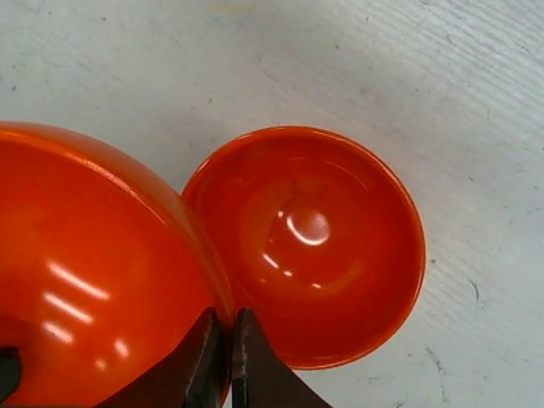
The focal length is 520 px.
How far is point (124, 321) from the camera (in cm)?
18.3
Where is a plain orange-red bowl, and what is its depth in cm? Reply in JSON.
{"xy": [311, 223], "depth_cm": 24.4}
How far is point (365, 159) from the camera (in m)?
0.202
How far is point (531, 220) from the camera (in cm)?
24.5
